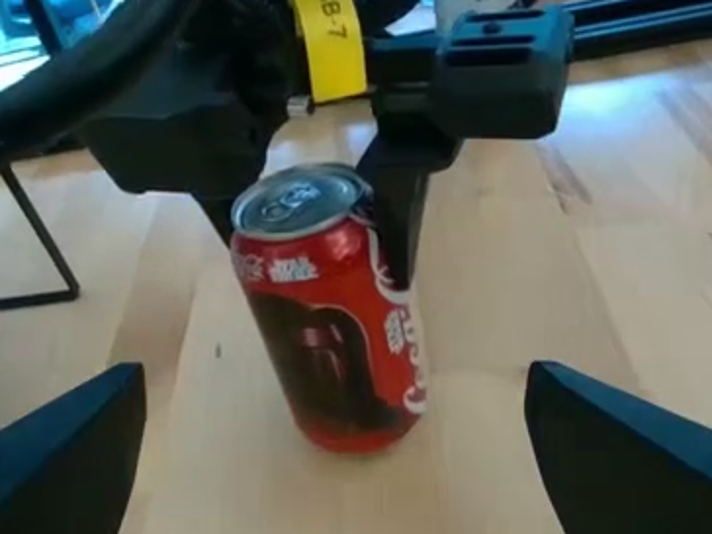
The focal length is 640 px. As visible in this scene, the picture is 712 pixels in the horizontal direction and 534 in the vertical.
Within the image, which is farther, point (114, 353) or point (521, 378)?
point (114, 353)

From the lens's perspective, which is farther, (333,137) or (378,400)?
(333,137)

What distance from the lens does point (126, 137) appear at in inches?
6.21

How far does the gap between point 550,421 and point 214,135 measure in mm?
100

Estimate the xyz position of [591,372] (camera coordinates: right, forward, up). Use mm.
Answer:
(112, 322, -51)

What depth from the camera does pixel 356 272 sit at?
0.23 metres

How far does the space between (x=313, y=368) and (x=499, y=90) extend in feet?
0.42

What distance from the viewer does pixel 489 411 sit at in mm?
313

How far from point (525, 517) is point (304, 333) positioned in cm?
12.4

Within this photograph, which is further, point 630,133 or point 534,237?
point 630,133

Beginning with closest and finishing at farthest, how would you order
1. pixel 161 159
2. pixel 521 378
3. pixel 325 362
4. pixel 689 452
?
pixel 689 452
pixel 161 159
pixel 325 362
pixel 521 378

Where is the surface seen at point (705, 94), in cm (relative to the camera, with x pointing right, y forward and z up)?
(24.3, 48.4, 12.1)

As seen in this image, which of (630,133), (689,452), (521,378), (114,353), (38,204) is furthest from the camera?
(38,204)

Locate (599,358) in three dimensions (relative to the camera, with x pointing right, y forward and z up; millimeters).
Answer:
(117, 328, -45)

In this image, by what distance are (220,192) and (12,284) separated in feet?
1.13

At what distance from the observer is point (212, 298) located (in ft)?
1.30

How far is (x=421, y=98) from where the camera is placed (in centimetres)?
20.9

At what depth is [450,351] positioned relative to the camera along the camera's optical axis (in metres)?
0.34

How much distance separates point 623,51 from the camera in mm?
544

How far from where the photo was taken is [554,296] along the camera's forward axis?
362mm

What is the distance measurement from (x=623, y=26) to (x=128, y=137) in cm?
50.2

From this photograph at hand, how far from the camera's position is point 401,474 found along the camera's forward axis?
0.961 feet
